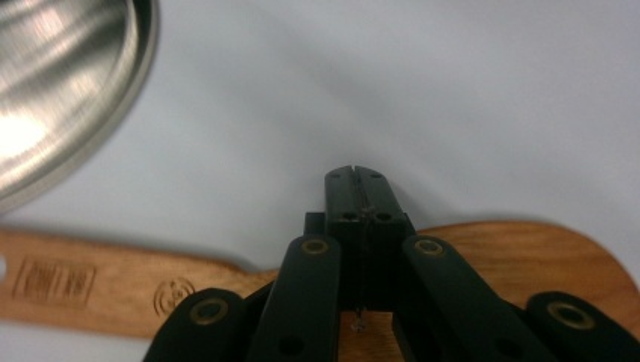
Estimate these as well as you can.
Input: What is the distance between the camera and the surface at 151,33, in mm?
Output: 124 millimetres.
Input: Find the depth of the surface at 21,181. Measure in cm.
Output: 10.6 centimetres.
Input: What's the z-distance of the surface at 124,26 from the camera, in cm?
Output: 12.2 centimetres.
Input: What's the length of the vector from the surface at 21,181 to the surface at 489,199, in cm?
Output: 16.0 centimetres.
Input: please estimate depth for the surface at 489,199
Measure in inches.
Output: 4.7 inches.
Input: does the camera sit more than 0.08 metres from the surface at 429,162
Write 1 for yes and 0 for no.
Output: 1
